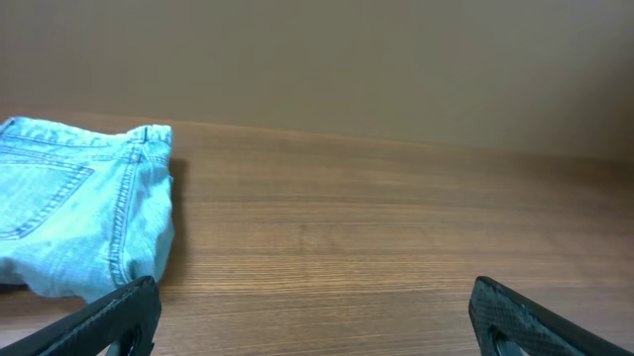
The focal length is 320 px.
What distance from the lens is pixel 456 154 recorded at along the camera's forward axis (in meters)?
0.667

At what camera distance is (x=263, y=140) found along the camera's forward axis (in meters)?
0.567

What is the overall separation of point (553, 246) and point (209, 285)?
45.6 centimetres

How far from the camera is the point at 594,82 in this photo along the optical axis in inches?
26.74

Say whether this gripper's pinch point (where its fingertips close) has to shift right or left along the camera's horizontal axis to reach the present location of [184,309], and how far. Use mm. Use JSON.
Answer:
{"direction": "left", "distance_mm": 112}

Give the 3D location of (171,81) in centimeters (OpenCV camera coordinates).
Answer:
(-24.8, -16.5, 54.3)

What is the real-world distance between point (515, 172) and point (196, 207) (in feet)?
1.990

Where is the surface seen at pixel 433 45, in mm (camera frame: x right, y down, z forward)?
(210, -241, 580)

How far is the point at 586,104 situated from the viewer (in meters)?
0.708

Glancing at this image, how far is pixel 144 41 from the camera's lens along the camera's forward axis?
503mm

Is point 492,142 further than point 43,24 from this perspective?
Yes

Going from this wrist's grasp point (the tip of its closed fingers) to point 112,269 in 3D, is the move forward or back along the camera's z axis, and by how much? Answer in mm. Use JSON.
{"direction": "forward", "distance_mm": 147}

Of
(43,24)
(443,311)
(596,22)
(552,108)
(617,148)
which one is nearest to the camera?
(443,311)

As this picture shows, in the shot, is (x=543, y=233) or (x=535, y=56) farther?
(x=535, y=56)

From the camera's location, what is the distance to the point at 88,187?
308mm

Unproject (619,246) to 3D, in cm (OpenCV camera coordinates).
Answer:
(45.3, 10.2, 47.7)

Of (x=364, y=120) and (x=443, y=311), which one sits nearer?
(x=443, y=311)

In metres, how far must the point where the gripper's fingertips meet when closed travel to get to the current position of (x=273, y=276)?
0.236

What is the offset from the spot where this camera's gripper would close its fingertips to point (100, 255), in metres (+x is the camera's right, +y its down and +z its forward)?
(-0.167, 0.026, 0.151)

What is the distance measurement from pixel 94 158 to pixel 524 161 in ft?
2.576

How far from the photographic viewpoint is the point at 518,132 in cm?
72.1

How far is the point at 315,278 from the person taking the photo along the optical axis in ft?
1.069

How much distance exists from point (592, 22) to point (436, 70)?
30.7 centimetres

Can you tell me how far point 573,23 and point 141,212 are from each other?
0.778 metres

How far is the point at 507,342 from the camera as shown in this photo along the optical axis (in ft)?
0.267

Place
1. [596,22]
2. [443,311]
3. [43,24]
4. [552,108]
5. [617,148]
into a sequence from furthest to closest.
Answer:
[617,148] → [552,108] → [596,22] → [43,24] → [443,311]

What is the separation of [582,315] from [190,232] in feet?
1.430
